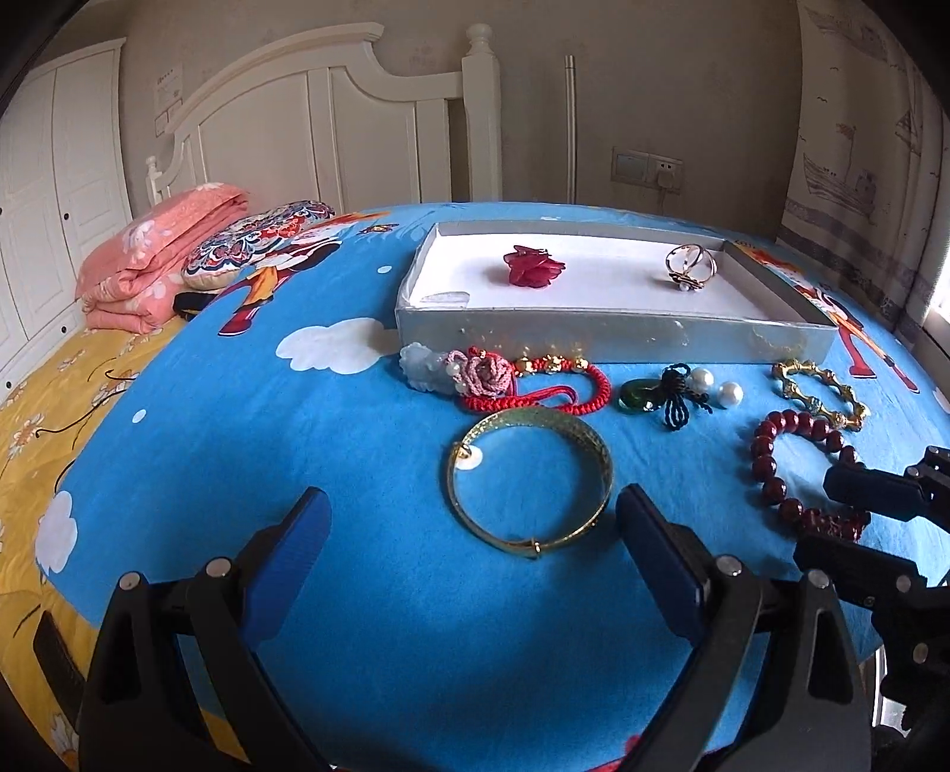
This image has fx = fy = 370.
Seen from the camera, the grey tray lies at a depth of one hundred sixty-eight millimetres.
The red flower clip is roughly thirty-nine millimetres across.
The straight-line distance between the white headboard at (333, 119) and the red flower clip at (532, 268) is nine hundred ten millimetres.
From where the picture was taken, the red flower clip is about two hundred thirty-nine millimetres away.
